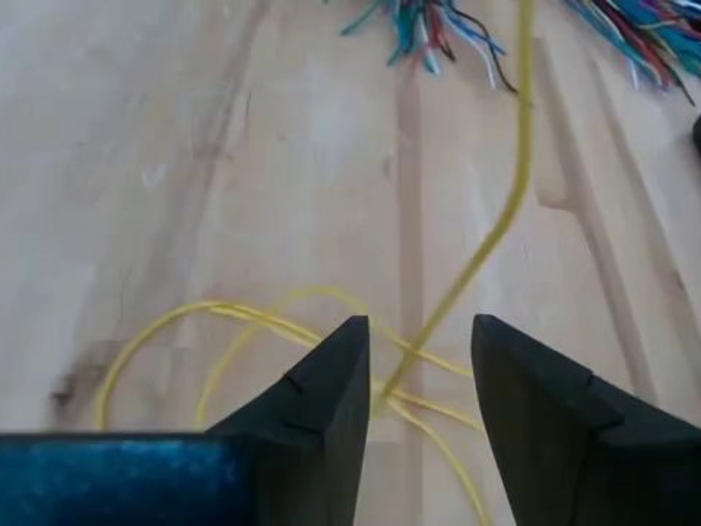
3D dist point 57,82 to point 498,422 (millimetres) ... 261
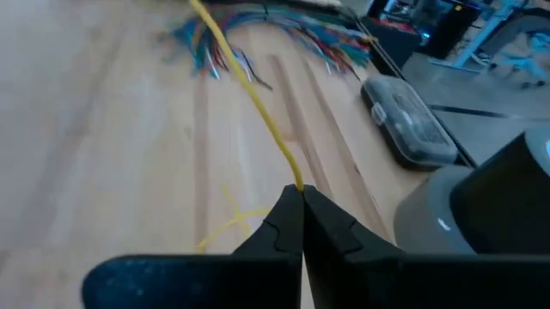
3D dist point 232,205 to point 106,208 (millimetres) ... 92
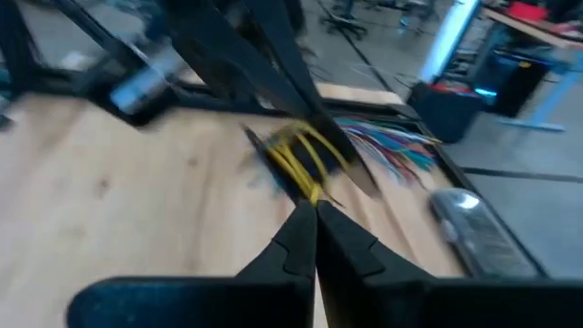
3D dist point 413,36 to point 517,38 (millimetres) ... 1526
